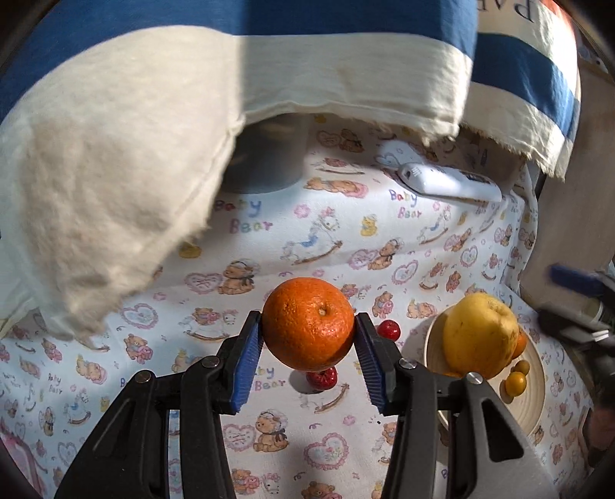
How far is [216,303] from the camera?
0.583ft

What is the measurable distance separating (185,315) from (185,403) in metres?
0.138

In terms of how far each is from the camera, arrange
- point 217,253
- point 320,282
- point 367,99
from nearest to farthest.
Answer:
point 367,99 → point 320,282 → point 217,253

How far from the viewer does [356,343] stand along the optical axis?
4.28 inches

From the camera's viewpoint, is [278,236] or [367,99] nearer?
[367,99]

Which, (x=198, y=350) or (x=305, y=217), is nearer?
(x=305, y=217)

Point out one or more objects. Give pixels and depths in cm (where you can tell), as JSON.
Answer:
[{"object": "orange", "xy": [308, 323], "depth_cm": 10.0}, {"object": "bowl", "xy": [536, 399]}]

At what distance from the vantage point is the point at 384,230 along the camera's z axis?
0.610 feet

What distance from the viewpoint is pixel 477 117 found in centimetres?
15.5

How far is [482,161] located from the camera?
25.9 cm

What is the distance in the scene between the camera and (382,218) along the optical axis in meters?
0.178

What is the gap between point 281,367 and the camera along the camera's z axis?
0.659 feet

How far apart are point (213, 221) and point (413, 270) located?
208 millimetres

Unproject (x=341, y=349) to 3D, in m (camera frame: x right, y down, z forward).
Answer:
(0.016, 0.043, 0.102)

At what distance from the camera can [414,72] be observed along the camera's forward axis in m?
0.069

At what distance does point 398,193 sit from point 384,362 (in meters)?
0.144

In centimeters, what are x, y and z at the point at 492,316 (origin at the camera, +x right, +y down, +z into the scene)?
(16.8, 5.4, 15.9)

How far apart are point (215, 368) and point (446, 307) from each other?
0.301 m
